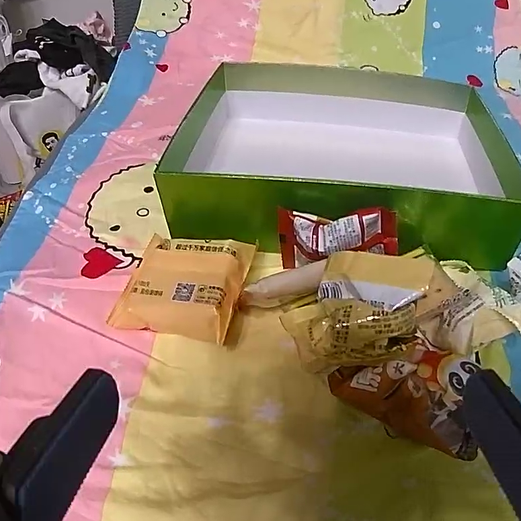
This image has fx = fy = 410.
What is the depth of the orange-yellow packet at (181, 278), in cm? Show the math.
Real size ≈ 6.6 cm
Endpoints: (173, 333), (188, 239)
Apparent size = √((188 - 173)² + (333 - 239)²) = 95 px
Depth = focal length · real size / apparent size = 410 · 6.6 / 95 = 28.5 cm
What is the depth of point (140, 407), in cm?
22.9
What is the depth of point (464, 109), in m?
0.407
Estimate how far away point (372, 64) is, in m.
0.546
